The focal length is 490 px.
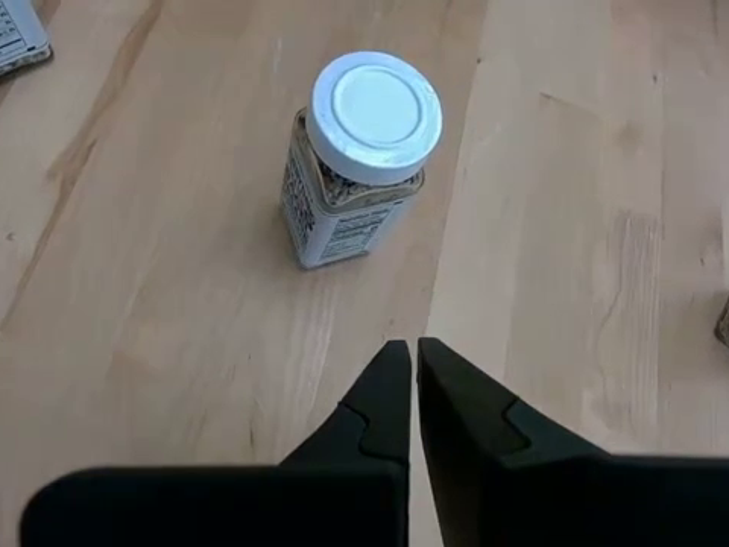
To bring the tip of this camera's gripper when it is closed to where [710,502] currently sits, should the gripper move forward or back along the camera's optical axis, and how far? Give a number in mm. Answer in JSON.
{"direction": "back", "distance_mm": 73}

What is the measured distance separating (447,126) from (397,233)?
79mm

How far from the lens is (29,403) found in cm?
20.4

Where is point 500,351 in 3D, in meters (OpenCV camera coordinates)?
(0.073, 0.042, 0.264)

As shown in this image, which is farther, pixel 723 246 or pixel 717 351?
pixel 723 246

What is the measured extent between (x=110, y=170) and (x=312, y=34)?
143 mm

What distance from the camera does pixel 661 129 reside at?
34.1cm

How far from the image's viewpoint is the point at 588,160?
0.317 meters

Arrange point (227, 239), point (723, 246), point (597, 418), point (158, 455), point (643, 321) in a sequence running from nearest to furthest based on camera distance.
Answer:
point (158, 455) < point (227, 239) < point (597, 418) < point (643, 321) < point (723, 246)

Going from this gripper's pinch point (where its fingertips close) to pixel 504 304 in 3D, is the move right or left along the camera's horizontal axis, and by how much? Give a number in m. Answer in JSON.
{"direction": "right", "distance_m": 0.069}

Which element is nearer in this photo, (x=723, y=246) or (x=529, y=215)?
(x=529, y=215)

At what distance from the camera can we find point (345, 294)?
9.92 inches

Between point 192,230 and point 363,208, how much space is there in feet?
0.337

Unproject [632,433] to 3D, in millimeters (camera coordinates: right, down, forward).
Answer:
(147, 88, 268)

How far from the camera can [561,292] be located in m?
0.284

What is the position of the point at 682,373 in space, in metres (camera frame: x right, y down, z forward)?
(0.186, 0.058, 0.288)

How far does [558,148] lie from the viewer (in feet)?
1.029

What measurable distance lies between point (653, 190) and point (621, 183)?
0.96 inches

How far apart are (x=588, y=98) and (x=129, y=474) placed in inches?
14.45

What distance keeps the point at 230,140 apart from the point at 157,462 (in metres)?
0.162

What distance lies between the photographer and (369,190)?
0.172 meters

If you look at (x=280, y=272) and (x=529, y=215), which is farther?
(x=529, y=215)

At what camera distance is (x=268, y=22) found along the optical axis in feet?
0.947

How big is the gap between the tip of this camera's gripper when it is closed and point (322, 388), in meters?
0.134

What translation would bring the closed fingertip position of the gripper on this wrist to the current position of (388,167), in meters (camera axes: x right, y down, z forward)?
(-0.002, -0.053, 0.047)

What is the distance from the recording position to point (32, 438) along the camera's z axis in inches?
7.88

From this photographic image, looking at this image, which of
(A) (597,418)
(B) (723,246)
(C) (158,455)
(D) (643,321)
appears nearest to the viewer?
(C) (158,455)
